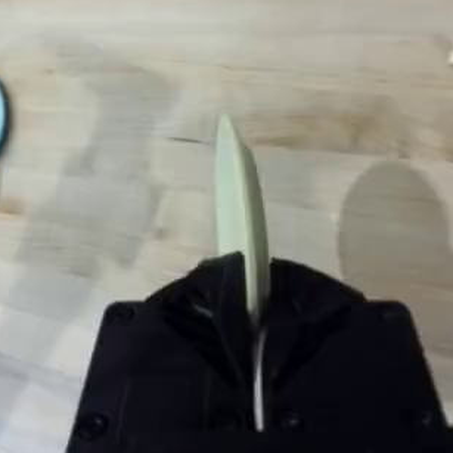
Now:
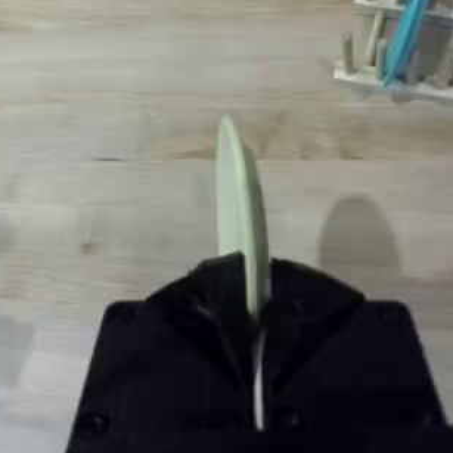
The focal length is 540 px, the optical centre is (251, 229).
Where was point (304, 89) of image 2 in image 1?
[411, 72]
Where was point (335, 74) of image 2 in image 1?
[452, 56]
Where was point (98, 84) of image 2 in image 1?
[178, 54]
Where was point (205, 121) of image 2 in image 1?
[290, 104]
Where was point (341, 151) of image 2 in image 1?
[448, 151]
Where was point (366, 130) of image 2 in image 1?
out of view
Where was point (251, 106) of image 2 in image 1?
[345, 90]
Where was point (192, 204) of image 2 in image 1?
[270, 198]
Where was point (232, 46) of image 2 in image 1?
[329, 15]
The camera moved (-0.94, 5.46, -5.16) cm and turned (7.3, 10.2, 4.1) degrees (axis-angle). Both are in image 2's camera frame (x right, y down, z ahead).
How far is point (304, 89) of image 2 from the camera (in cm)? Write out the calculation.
Match in image 1: (411, 72)
Lens distortion: small
Corrected for the turn = (411, 72) rotated by (-7.3, -10.2, -4.1) degrees = (299, 141)
Parallax in y = 141 - 89 = 52 px
Pixels from centre = 141 - 229 = -88 px
Depth = (focal length · move down - pixels from centre · move ahead) / parallax = (540 · 5.46 - (-88) · (-5.16)) / 52 = (2948.4 - 454.08) / 52 = 2494.32 / 52 = 48.0 cm
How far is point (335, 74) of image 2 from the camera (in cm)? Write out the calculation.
Match in image 1: (452, 56)
Lens distortion: small
Corrected for the turn = (452, 56) rotated by (-7.3, -10.2, -4.1) degrees = (334, 126)
Parallax in y = 126 - 74 = 52 px
Pixels from centre = 126 - 229 = -103 px
Depth = (focal length · move down - pixels from centre · move ahead) / parallax = (540 · 5.46 - (-103) · (-5.16)) / 52 = (2948.4 - 531.48) / 52 = 2416.92 / 52 = 46.5 cm
